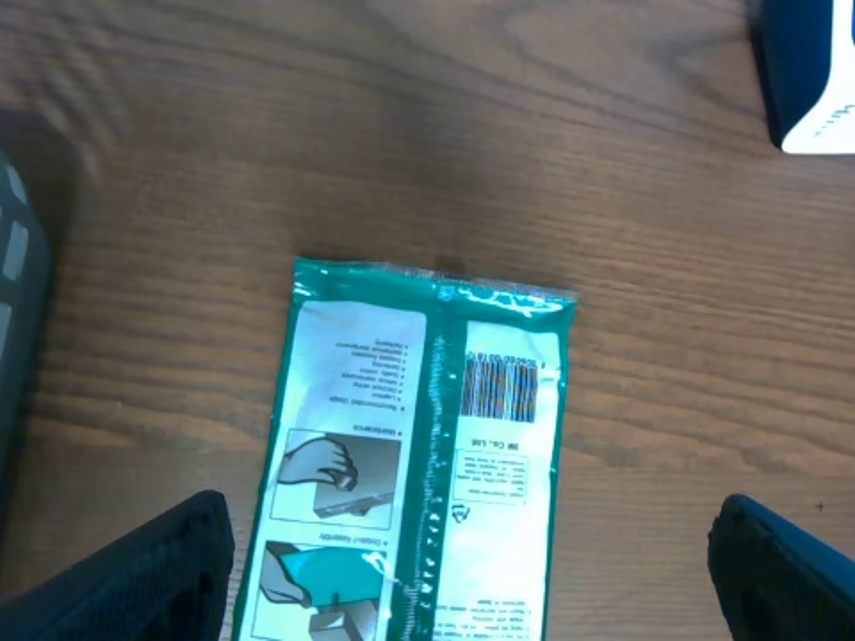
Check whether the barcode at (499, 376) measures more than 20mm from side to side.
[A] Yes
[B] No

A

